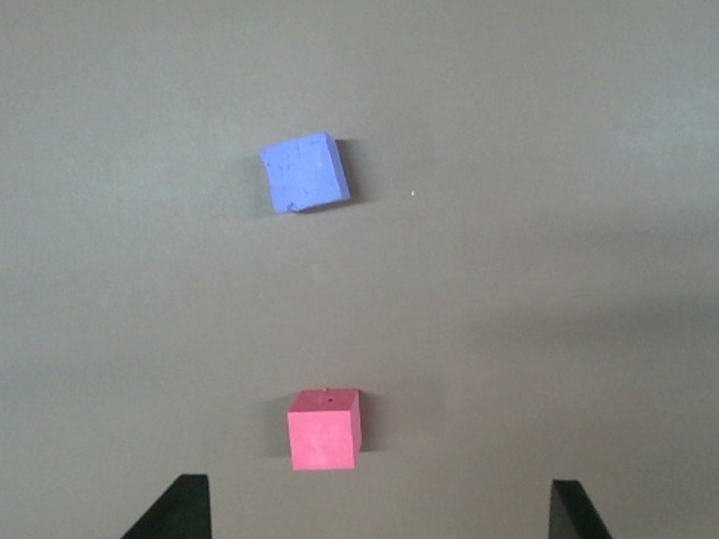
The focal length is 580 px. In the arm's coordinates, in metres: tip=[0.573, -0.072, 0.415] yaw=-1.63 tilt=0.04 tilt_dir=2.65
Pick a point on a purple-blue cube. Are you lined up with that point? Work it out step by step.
Purple-blue cube: pixel (304, 167)
Going straight down, the gripper lands at: (414, 303)
Offset right in the image ~ -0.092 m
Offset up in the image ~ 0.130 m
Image right, in the arm's axes = (cos(yaw), sin(yaw)) = (cos(-1.63), sin(-1.63)) = (-0.059, -0.998)
Image up, in the arm's axes = (-sin(yaw), cos(yaw)) = (0.998, -0.059)
Move = offset right * image right + offset up * image up = -0.092 * (-0.059, -0.998) + 0.130 * (0.998, -0.059) = (0.135, 0.084) m
Goal = tip + move = (0.573, -0.072) + (0.135, 0.084) = (0.708, 0.012) m
Distance to move = sqrt(0.135**2 + 0.084**2) = 0.159 m
Lined up (within 0.02 m)? 0.159 >= 0.02, so no
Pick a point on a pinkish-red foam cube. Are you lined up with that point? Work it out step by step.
Pinkish-red foam cube: pixel (325, 414)
Going straight down, the gripper lands at: (414, 303)
Offset right in the image ~ -0.084 m
Offset up in the image ~ -0.096 m
Image right, in the arm's axes = (cos(yaw), sin(yaw)) = (cos(-1.63), sin(-1.63)) = (-0.059, -0.998)
Image up, in the arm's axes = (-sin(yaw), cos(yaw)) = (0.998, -0.059)
Move = offset right * image right + offset up * image up = -0.084 * (-0.059, -0.998) + (-0.096) * (0.998, -0.059) = (-0.091, 0.089) m
Goal = tip + move = (0.573, -0.072) + (-0.091, 0.089) = (0.482, 0.017) m
Distance to move = sqrt((-0.091)**2 + 0.089**2) = 0.127 m
Lined up (within 0.02 m)? 0.127 >= 0.02, so no
